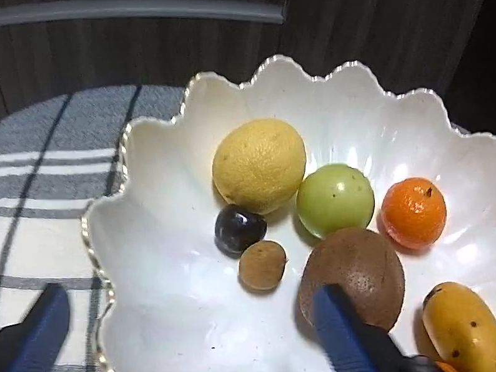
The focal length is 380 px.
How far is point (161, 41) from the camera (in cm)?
69.0
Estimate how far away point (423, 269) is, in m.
0.219
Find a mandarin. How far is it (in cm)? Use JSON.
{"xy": [413, 213], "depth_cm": 21.0}
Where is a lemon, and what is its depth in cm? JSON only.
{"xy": [258, 166], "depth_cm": 21.0}
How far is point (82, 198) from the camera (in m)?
0.259
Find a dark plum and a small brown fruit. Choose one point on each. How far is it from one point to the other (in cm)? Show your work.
Dark plum: pixel (239, 230), depth ≈ 21.1 cm
Small brown fruit: pixel (261, 266), depth ≈ 19.9 cm
Offset in the image plane ≈ 2.1 cm
Depth offset = 21.1 - 19.9 = 1.2 cm
Straight-line distance = sqrt(offset in the image plane^2 + depth offset^2) = sqrt(2.1^2 + 1.2^2) = 2.4 cm
